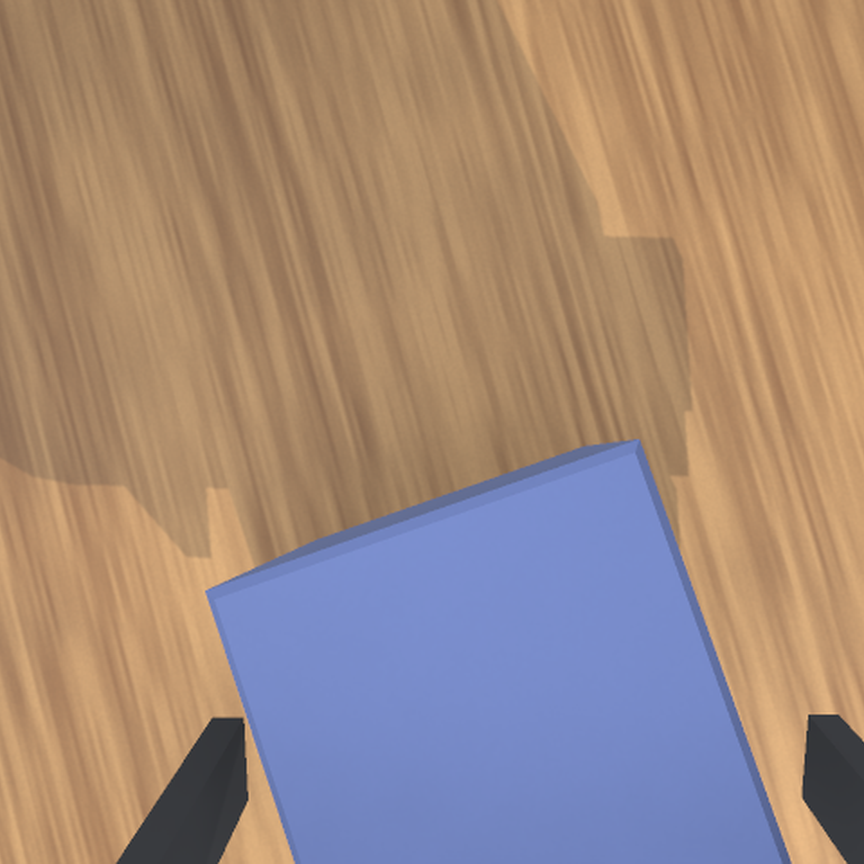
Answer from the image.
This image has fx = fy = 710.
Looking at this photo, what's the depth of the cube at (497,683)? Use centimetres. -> 8.6 centimeters
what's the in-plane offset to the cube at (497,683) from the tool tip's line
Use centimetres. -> left 0.5 centimeters, then up 2.0 centimeters
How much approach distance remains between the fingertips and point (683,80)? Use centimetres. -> 5.9 centimeters
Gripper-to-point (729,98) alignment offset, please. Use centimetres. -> right 4.5 centimeters, then up 10.9 centimeters
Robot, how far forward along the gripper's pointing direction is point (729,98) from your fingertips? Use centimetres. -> 5.8 centimeters
